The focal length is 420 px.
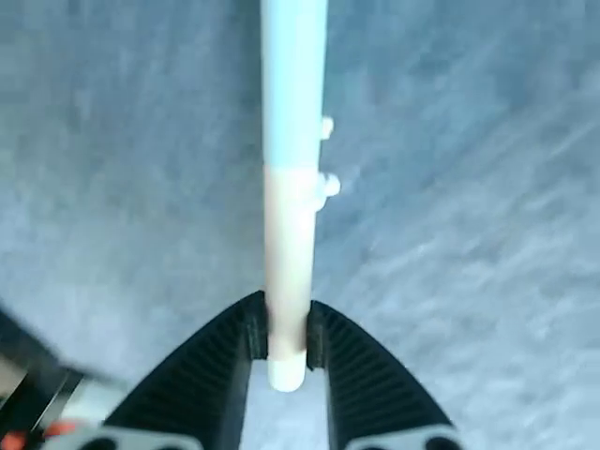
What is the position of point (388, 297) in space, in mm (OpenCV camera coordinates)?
(26, 24, 141)

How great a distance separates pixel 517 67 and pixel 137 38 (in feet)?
0.278

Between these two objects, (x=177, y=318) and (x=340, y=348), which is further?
(x=177, y=318)

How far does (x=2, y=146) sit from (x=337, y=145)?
0.102 meters

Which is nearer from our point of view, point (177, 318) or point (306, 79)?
point (306, 79)

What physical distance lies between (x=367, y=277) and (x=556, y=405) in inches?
3.80

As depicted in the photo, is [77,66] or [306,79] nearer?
[306,79]

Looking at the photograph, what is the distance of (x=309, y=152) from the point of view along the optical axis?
0.090 metres

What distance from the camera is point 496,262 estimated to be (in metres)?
0.122

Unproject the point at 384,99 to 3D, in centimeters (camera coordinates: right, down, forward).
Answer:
(1.7, -2.9, 9.7)

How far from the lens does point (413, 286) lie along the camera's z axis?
135 millimetres

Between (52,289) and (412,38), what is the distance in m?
0.168

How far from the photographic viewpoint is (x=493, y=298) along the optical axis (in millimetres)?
132

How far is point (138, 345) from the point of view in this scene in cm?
19.3

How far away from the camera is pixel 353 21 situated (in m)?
0.088

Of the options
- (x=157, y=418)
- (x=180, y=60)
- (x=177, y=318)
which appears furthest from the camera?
(x=177, y=318)

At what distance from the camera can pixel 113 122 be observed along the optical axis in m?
0.115

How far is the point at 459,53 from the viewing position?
0.290 ft

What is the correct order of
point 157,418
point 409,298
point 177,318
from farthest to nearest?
point 177,318, point 409,298, point 157,418

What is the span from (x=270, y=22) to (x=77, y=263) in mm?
127

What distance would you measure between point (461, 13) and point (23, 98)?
0.113m

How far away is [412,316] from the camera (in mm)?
145

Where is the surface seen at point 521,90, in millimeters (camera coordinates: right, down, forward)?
(45, -29, 91)
